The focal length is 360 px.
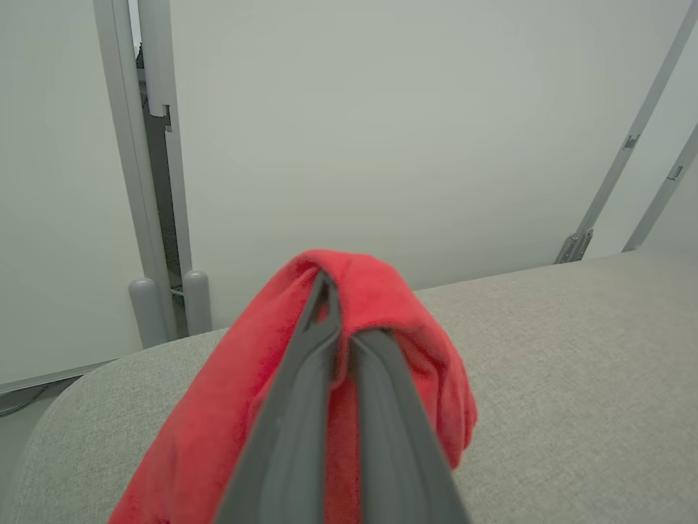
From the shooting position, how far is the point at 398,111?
1.759 feet

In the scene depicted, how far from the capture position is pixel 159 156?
0.443 metres

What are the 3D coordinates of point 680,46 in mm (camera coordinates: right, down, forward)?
(676, -441, 686)

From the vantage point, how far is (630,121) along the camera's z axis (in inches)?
30.61

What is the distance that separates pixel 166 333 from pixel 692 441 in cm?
66.3

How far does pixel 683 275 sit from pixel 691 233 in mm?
328

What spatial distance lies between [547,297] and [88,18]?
24.00 inches

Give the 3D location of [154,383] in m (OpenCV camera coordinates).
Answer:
(-0.165, 0.103, 0.297)

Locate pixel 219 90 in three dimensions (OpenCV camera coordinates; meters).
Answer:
(-0.158, -0.208, 0.425)

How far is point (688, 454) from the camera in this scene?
266 millimetres

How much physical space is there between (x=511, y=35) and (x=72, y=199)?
661mm

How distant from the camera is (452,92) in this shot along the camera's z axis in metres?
0.555

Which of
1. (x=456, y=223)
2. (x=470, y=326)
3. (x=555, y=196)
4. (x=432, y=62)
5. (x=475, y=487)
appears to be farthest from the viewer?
(x=555, y=196)

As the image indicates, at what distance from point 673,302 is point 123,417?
26.92 inches

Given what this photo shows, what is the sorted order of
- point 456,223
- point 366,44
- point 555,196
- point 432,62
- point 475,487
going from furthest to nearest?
point 555,196 → point 456,223 → point 432,62 → point 366,44 → point 475,487

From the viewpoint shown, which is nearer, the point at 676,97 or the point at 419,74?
the point at 419,74

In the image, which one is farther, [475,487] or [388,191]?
[388,191]

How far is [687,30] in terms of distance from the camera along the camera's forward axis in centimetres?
67.1

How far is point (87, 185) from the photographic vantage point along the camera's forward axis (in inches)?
16.68

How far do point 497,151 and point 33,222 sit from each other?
0.727 metres

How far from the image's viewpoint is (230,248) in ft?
1.816

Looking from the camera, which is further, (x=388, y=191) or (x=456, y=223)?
(x=456, y=223)

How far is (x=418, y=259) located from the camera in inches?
29.44
